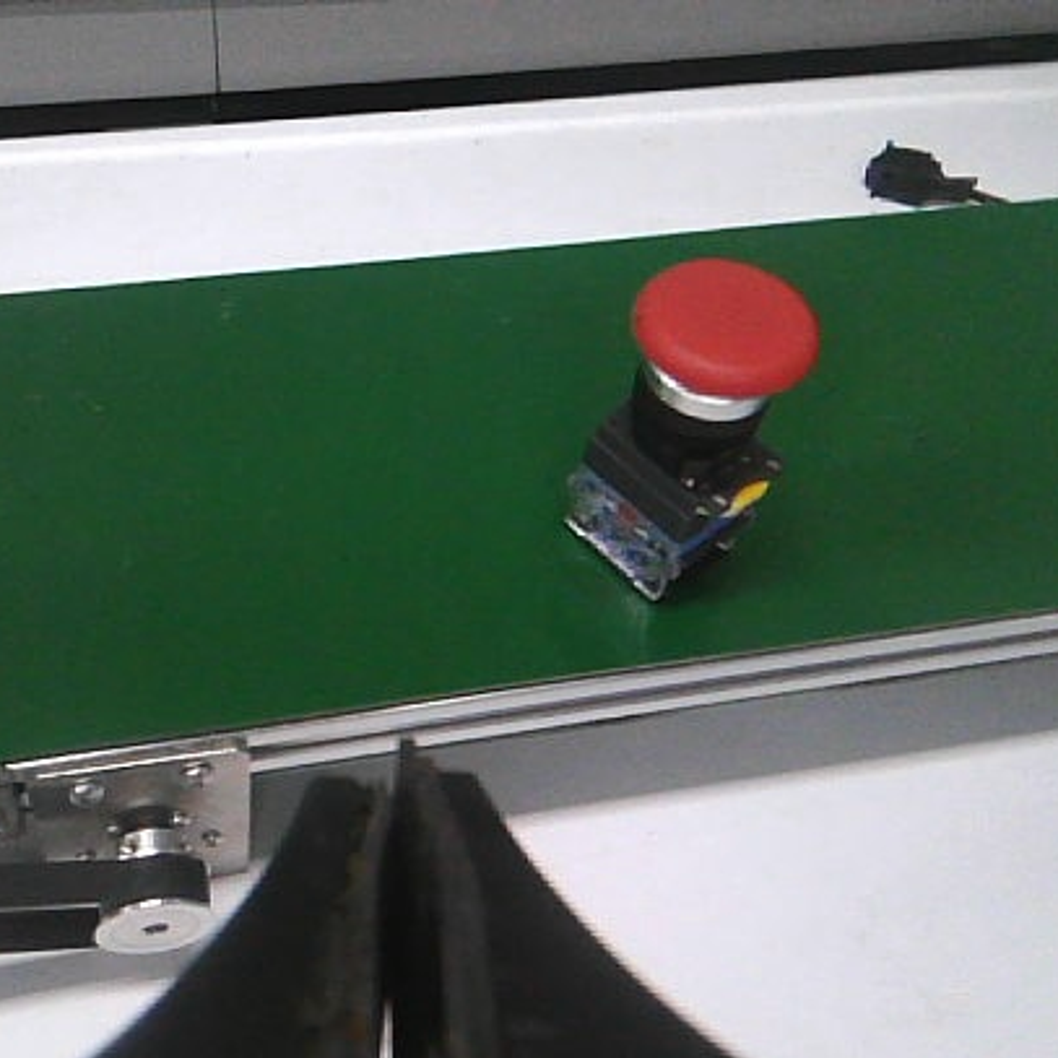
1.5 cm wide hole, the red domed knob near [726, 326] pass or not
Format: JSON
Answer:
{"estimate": false}
